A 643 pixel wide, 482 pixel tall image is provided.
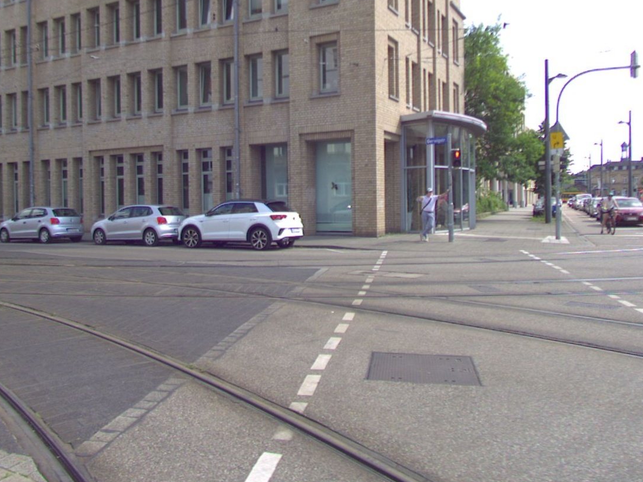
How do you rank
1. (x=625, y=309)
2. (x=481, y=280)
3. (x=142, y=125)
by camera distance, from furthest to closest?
(x=142, y=125)
(x=481, y=280)
(x=625, y=309)

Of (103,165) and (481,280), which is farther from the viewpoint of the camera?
(103,165)

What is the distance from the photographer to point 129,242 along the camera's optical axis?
2196cm

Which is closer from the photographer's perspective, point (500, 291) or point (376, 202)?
point (500, 291)

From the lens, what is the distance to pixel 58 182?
28.2 metres

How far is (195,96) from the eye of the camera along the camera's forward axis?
2418cm

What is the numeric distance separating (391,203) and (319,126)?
4.42 m

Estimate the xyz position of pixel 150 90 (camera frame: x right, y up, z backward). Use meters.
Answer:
(-7.59, 6.47, -25.23)

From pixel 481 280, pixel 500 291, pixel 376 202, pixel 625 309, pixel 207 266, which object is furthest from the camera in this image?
pixel 376 202

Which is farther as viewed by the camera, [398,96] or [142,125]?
[142,125]

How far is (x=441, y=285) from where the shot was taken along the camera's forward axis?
409 inches

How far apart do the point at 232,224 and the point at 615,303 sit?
11819 millimetres

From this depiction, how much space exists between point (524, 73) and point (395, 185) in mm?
14243

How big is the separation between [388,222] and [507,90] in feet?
46.3

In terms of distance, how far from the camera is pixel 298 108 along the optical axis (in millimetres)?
21806

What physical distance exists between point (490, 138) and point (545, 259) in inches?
984

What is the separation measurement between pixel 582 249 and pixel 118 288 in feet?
43.6

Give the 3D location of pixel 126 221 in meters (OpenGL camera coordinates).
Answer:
(-6.81, 0.65, -20.10)

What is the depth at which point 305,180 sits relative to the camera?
2209 cm

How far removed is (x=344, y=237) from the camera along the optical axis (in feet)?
70.3

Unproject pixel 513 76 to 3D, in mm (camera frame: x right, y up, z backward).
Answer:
(11261, 9425, -35021)

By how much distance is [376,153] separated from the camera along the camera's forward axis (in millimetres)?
20645

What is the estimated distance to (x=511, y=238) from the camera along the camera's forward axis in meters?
21.4
